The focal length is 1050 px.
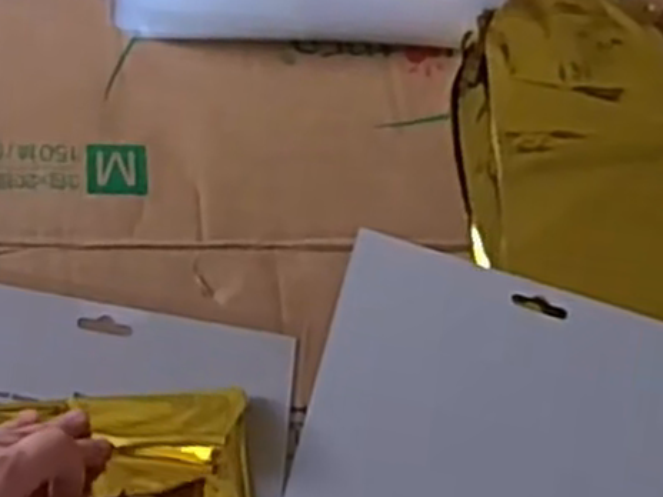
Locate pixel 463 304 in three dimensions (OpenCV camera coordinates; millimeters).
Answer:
(64, 29, 583)

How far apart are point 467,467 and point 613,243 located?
0.152 m

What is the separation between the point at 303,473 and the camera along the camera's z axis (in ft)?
1.709

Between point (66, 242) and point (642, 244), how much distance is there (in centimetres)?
30.8

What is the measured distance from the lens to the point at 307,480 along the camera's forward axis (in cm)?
52.0

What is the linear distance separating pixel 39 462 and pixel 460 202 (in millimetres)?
292

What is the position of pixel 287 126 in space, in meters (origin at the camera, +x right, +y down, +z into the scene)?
(-0.027, -0.071, 0.622)

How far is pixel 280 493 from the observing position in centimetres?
51.3

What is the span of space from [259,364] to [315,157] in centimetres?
14.0

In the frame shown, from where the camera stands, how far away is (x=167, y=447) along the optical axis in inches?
19.78

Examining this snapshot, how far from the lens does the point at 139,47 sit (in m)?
0.616

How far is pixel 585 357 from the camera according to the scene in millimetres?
583

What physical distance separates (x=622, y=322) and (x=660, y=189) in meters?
0.093

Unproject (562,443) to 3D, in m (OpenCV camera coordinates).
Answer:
(0.108, 0.097, 0.567)

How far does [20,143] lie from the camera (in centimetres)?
56.6

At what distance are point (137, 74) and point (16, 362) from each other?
0.633 feet

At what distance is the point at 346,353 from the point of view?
0.556m

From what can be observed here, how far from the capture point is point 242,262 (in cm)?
56.5
